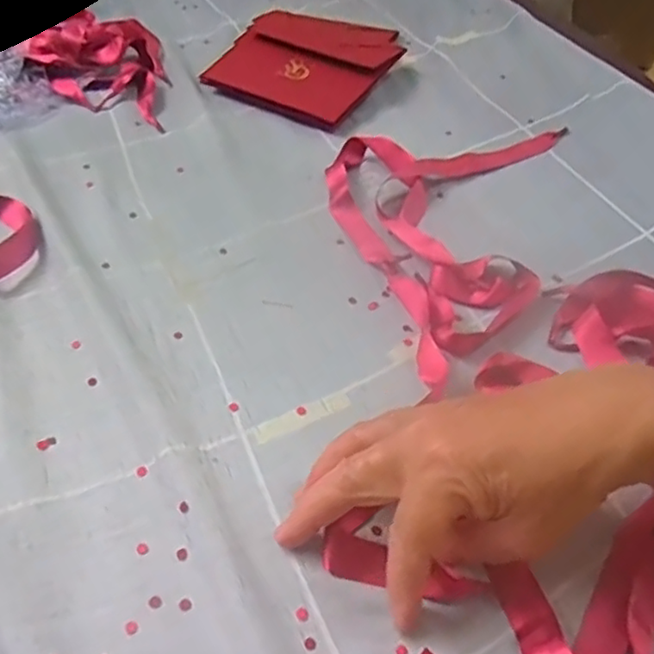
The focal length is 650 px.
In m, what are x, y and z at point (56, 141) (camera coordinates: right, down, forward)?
(-0.230, -0.157, 0.558)

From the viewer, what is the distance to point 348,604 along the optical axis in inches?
11.74

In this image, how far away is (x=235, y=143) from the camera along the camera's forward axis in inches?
21.78

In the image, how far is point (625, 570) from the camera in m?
0.301

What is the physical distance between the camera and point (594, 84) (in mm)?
634

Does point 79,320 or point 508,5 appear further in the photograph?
point 508,5

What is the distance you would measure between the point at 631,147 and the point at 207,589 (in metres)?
0.515

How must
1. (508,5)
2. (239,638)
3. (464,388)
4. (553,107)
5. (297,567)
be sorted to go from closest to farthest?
(239,638), (297,567), (464,388), (553,107), (508,5)

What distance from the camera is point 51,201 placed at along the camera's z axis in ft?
1.604

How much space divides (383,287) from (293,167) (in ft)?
0.508

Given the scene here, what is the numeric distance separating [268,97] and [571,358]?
0.364m

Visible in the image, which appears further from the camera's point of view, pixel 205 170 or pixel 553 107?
pixel 553 107

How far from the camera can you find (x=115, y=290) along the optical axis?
1.409 ft

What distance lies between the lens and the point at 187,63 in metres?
0.648

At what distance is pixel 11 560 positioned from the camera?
0.303m

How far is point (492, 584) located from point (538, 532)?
6.3cm

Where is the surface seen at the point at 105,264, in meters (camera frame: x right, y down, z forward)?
(-0.153, -0.043, 0.451)

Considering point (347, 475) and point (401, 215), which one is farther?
point (401, 215)

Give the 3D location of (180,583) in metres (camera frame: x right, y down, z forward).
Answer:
(-0.068, 0.120, 0.302)

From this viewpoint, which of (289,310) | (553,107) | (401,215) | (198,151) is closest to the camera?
(289,310)

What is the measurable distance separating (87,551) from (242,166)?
0.328 m

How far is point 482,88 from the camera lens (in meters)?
0.637

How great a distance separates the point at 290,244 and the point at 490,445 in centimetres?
25.6
